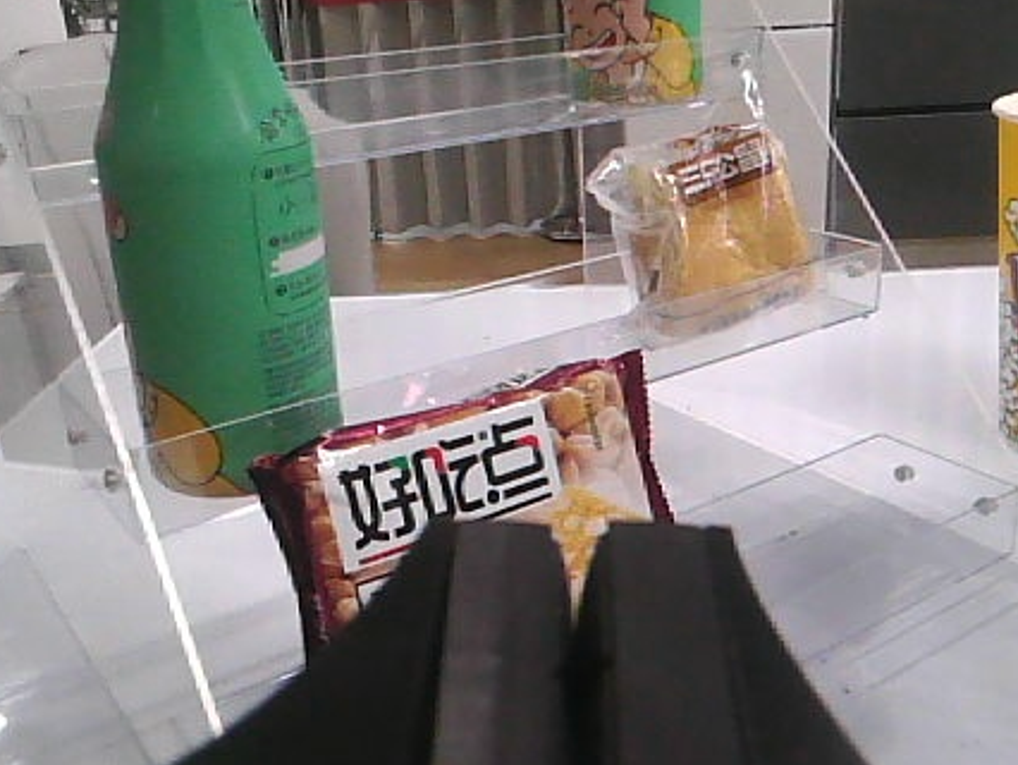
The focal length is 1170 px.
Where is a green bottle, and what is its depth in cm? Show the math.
Location: (211, 202)
Opposite edges: (97, 167), (308, 136)
Size in pixels = √((308 - 97)² + (167 - 136)²) = 213 px
True size ≈ 6.3 cm
Distance from the camera = focal length × true size / size in pixels = 1170 × 6.3 / 213 = 34.6 cm
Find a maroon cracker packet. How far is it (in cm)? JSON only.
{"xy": [483, 500], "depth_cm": 37.4}
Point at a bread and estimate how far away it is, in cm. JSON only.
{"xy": [715, 230], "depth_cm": 49.5}
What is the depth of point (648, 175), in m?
0.492
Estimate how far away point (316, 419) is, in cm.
38.1
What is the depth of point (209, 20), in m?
0.348
